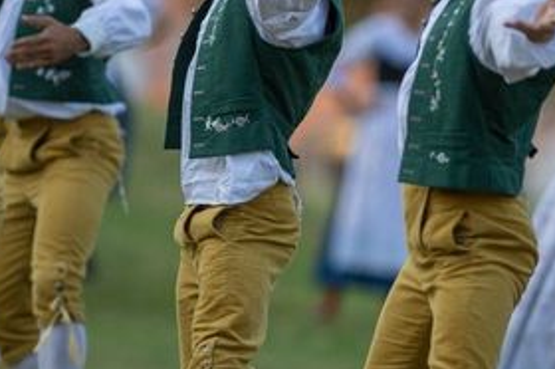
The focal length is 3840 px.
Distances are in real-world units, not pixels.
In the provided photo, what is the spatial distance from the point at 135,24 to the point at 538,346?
306 centimetres

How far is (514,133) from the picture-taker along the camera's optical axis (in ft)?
33.2

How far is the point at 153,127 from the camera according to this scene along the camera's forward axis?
50464 millimetres

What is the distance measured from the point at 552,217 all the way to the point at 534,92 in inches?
224

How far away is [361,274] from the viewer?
2815cm

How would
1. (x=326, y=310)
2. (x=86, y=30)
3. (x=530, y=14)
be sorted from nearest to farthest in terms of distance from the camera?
(x=530, y=14) → (x=86, y=30) → (x=326, y=310)

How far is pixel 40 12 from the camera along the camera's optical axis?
13439 millimetres

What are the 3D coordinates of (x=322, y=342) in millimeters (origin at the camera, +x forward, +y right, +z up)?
(26725, 311, -1097)

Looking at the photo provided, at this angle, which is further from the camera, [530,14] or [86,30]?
[86,30]

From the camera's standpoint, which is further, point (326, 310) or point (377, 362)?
point (326, 310)

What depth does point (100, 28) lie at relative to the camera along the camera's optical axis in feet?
41.7

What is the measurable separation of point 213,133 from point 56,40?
183cm

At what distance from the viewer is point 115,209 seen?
39.3m

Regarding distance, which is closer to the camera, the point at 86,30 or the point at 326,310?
the point at 86,30

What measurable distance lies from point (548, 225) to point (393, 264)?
1244cm

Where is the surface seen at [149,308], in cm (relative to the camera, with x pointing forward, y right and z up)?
(2990, -100, -97)

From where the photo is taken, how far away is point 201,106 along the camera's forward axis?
1081 cm

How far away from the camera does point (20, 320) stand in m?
13.6

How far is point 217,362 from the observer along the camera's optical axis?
10.5m

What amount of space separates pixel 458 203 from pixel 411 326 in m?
0.39

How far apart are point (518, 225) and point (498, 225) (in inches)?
3.2

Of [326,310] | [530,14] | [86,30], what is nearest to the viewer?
[530,14]

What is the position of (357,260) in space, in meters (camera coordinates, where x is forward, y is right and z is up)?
(28.18, 0.59, -0.56)
